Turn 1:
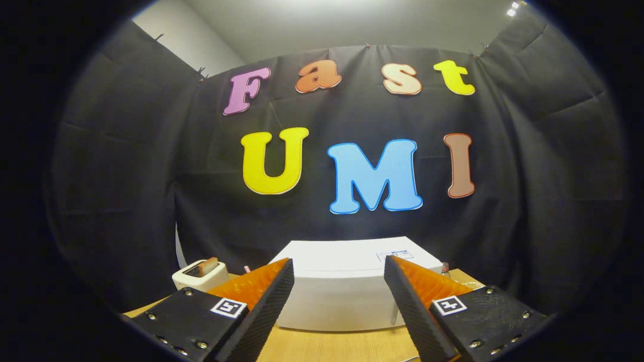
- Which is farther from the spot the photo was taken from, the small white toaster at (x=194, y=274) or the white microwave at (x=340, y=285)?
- the small white toaster
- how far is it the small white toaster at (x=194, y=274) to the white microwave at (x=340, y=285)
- 457 mm
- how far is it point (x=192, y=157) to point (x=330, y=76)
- 830 mm
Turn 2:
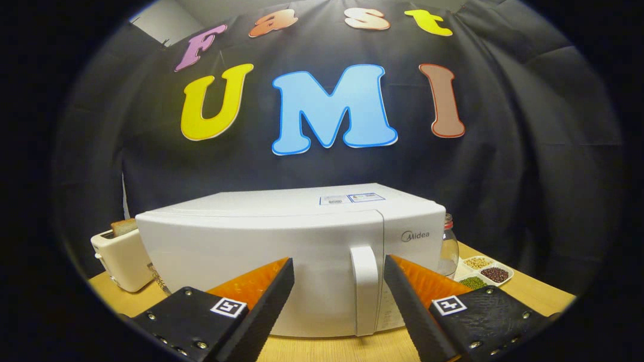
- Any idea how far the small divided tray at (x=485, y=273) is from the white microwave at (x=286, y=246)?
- 431 mm
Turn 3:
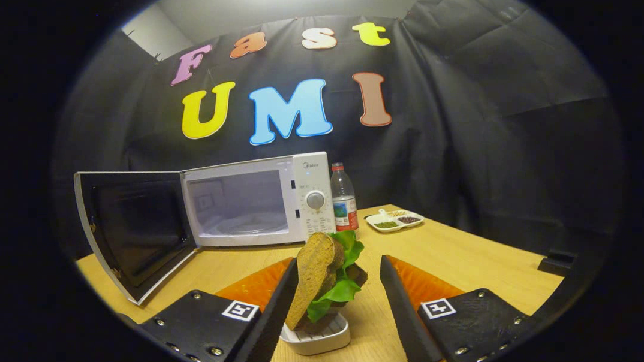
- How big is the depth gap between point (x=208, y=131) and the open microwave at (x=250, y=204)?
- 281 mm
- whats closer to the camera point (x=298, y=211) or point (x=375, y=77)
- point (x=298, y=211)
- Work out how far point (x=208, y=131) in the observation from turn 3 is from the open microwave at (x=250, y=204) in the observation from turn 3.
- 539 mm
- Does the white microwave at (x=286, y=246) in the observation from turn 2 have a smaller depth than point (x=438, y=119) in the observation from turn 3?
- yep
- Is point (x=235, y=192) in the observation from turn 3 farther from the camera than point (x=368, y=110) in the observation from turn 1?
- nope
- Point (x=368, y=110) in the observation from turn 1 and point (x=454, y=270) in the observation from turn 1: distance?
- 894 mm
